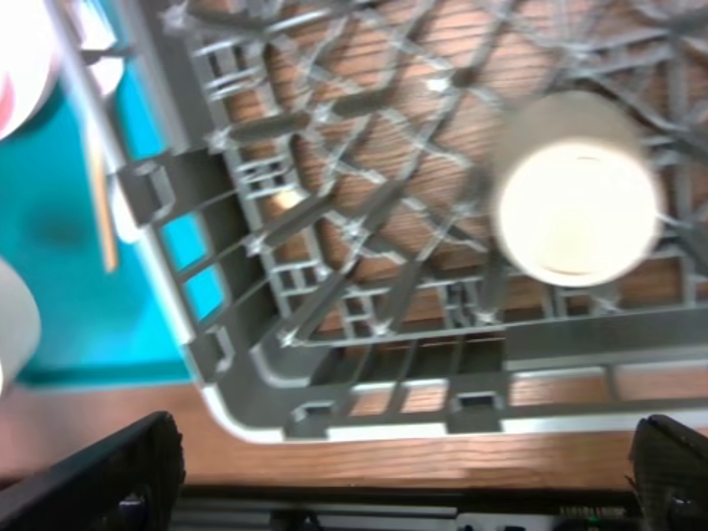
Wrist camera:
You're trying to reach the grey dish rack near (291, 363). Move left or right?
Left

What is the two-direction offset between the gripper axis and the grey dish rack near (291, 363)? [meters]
0.080 m left; 0.125 m down

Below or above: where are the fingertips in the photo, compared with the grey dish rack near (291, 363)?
Below

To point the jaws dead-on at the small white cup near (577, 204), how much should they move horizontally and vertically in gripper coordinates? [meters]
0.059 m right; 0.020 m up

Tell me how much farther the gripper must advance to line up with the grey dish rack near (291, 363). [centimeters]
19.4 cm

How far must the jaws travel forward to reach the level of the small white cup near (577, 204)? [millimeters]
89 mm

